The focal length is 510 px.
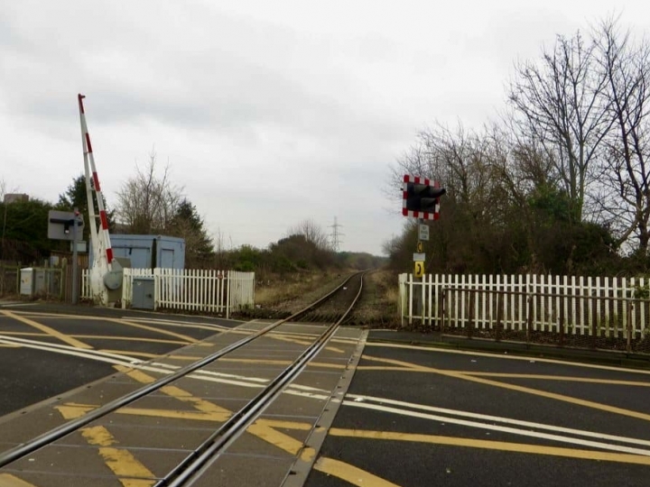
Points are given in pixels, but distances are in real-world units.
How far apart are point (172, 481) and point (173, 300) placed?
11.9 meters

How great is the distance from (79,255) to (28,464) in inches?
758

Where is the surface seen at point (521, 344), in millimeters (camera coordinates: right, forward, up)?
(3705, 9608, -1899)

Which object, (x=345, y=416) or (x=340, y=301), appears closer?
(x=345, y=416)

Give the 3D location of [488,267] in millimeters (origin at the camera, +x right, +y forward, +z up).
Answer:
(5926, 18442, -866)

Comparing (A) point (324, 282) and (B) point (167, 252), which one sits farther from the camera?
(A) point (324, 282)

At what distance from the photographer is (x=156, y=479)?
3534mm

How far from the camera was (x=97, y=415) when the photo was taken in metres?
4.95

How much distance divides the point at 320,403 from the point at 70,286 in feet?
43.9

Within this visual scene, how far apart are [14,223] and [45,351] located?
79.7 feet

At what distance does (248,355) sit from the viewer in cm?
829

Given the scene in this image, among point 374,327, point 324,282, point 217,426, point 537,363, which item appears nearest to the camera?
point 217,426

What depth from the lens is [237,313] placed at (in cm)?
1415

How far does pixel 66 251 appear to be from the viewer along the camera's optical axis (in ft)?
90.9

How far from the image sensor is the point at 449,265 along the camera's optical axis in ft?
67.0

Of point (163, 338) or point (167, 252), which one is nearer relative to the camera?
point (163, 338)

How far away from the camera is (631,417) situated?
5445 millimetres

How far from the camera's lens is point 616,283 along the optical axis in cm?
1031

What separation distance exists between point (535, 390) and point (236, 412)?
3.89 m

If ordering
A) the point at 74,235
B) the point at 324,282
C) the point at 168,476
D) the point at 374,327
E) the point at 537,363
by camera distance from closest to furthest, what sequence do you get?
the point at 168,476, the point at 537,363, the point at 374,327, the point at 74,235, the point at 324,282

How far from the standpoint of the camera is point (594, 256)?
15.1 m

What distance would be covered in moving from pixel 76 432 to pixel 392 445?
2726 mm

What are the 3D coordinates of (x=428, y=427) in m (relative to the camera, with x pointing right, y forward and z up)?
(0.99, 4.88, -1.76)
